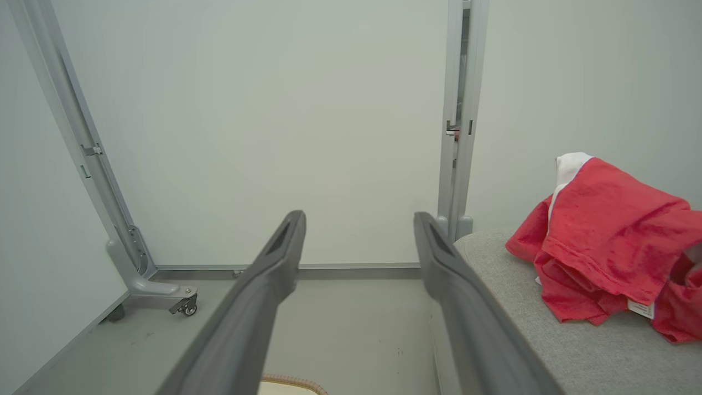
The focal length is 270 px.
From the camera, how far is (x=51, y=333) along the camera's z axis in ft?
1.89

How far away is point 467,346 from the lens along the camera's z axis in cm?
6.2

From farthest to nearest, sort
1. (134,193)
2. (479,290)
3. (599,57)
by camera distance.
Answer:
(134,193) > (599,57) > (479,290)

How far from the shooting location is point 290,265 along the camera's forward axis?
8.7 cm

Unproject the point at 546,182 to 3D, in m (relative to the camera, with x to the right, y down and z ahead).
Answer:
(0.511, -0.039, 0.699)

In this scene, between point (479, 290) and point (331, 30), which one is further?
point (331, 30)

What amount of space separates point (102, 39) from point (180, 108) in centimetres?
24.4

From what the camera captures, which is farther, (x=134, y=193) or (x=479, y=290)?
(x=134, y=193)

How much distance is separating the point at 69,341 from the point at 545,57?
1.30 meters

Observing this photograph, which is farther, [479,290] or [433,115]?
[433,115]

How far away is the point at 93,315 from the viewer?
67.4 centimetres

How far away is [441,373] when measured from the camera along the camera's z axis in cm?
42.8

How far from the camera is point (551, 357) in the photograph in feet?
0.85

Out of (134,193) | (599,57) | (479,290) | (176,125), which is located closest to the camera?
(479,290)

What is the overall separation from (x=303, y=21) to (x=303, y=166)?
13.35 inches

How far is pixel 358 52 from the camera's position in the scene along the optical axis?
2.027 feet

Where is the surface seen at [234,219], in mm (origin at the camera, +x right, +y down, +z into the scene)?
(-352, 67, 815)

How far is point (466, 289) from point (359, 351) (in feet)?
2.21

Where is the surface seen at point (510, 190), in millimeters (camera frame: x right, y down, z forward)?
(424, -19, 715)

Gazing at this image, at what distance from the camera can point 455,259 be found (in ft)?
0.27

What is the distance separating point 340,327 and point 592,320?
1.863 ft

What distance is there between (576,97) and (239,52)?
0.80 meters

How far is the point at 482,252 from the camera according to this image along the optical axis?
0.43 meters
